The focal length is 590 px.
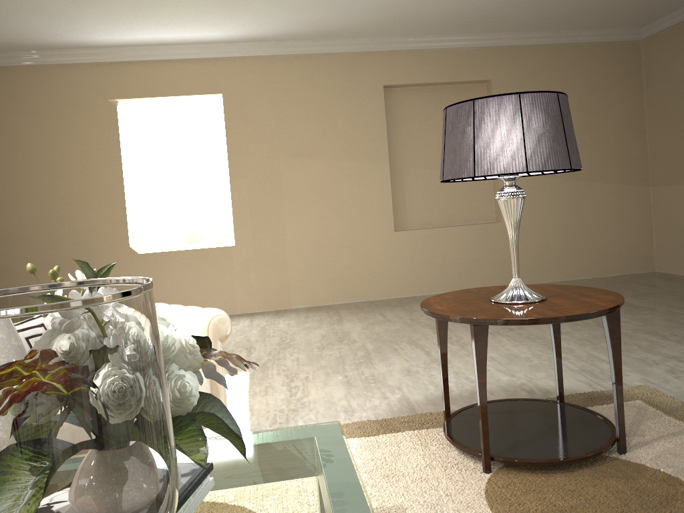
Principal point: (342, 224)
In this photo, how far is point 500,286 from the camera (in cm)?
236

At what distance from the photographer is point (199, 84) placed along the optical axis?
5.15 metres

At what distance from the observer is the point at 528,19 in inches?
202

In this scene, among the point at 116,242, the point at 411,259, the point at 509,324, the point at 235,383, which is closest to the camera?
the point at 509,324

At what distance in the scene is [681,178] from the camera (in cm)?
532

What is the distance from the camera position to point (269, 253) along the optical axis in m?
5.26

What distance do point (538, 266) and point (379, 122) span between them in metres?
2.03

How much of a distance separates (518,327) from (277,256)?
2266 mm

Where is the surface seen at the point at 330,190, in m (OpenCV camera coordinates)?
(-0.11, -0.31, 5.33)

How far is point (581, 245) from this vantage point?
18.6ft

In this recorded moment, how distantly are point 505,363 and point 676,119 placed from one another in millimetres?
3540

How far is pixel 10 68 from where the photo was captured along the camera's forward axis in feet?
16.2

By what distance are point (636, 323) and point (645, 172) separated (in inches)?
102

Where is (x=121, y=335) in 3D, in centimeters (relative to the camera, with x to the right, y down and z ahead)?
(-21, 10, 56)

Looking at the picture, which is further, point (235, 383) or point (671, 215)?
point (671, 215)

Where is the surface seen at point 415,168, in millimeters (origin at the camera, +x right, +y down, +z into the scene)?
(696, -530, 5580)

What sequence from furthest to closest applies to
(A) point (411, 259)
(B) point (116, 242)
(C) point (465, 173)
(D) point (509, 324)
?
(A) point (411, 259) → (B) point (116, 242) → (C) point (465, 173) → (D) point (509, 324)

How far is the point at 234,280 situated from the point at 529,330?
2602 mm

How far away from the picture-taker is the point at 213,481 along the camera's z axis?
1253mm

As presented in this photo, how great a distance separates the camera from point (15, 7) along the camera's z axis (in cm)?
395

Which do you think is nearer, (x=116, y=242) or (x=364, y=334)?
(x=364, y=334)

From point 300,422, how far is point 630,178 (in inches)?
181
